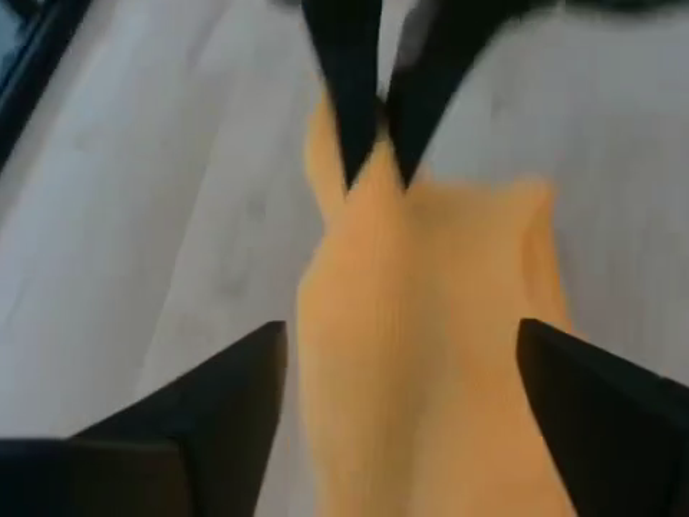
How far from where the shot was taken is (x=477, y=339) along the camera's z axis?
0.214m

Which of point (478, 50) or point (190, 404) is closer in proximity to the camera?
point (190, 404)

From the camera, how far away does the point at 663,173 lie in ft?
0.758

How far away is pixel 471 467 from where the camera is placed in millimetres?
194

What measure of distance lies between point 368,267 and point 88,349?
19.5 cm

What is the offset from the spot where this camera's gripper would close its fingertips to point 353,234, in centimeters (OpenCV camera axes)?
(-1.2, -2.7, 3.0)

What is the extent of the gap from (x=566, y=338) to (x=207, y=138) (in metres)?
0.268

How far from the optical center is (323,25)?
0.400 ft

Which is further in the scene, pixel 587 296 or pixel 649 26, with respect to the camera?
pixel 649 26

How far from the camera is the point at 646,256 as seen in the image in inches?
8.50

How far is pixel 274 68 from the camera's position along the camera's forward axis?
319 mm

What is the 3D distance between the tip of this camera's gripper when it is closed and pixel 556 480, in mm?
129

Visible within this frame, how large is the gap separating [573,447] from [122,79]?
1.220ft

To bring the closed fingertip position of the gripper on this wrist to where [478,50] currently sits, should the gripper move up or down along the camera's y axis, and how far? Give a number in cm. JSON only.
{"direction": "up", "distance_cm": 7.6}

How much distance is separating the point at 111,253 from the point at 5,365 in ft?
0.271

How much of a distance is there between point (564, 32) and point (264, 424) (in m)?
0.300

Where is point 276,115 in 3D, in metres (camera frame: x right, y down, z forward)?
(-0.043, -0.092, 0.300)

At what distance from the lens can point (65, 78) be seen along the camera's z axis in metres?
0.359

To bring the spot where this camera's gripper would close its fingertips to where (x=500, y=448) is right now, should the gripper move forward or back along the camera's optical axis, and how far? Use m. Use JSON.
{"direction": "forward", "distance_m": 0.086}

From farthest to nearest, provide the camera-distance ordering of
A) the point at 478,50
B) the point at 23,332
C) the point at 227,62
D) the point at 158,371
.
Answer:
the point at 227,62, the point at 23,332, the point at 158,371, the point at 478,50

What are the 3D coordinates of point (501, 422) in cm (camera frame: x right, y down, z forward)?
(6.9, 7.2, 19.9)

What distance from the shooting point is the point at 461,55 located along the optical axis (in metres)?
0.125

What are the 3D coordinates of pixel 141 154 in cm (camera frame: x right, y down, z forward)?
(-13.3, -6.8, 31.0)

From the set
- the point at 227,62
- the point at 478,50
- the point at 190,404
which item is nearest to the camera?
the point at 190,404

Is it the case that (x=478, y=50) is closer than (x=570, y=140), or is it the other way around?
(x=478, y=50)

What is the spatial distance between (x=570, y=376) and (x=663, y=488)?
2.4cm

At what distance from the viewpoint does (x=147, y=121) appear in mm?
322
